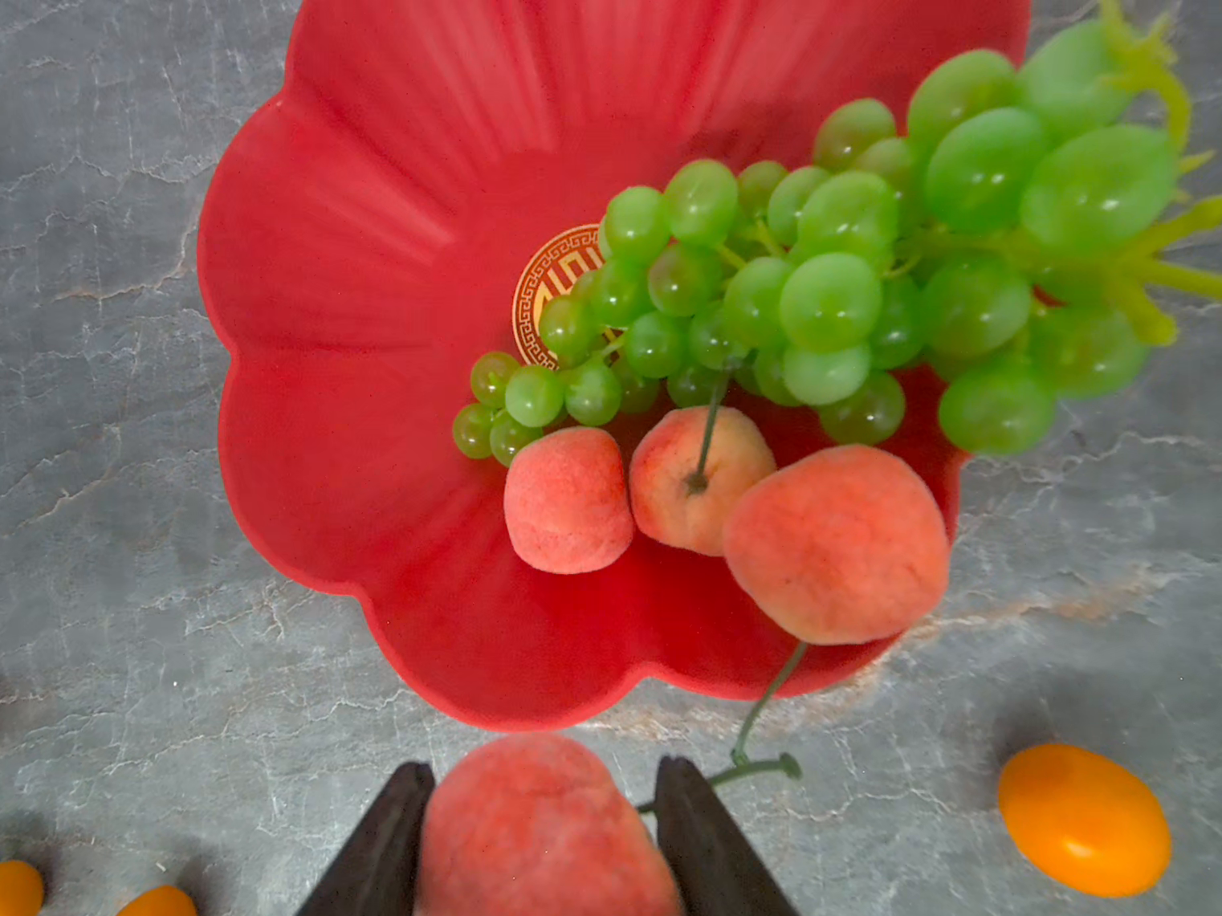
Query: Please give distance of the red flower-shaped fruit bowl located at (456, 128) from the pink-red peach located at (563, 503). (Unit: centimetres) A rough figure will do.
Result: 15
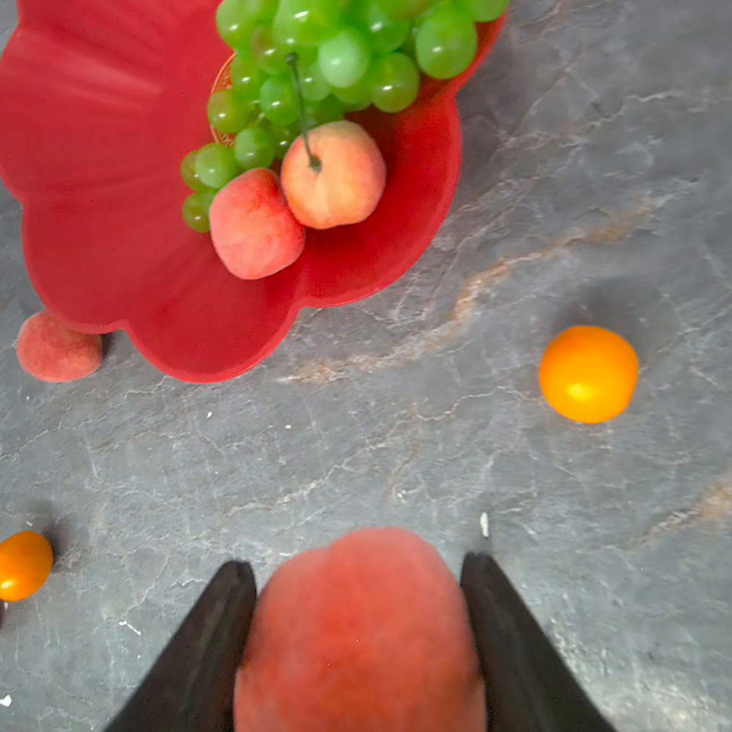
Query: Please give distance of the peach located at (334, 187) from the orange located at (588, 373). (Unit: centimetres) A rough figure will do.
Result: 11
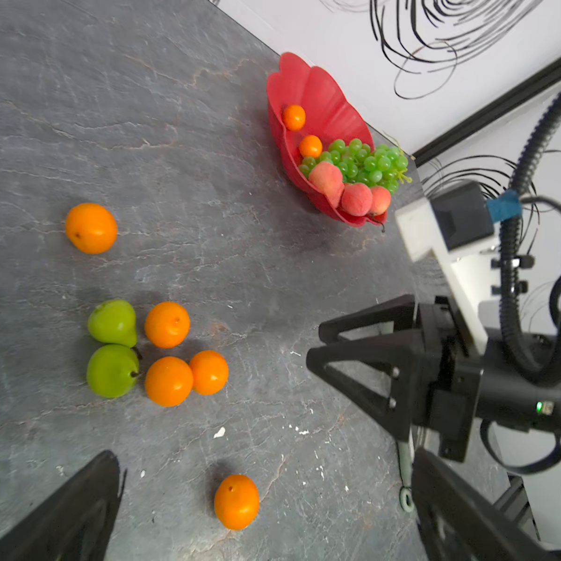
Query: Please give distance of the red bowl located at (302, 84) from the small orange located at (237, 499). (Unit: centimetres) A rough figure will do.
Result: 49
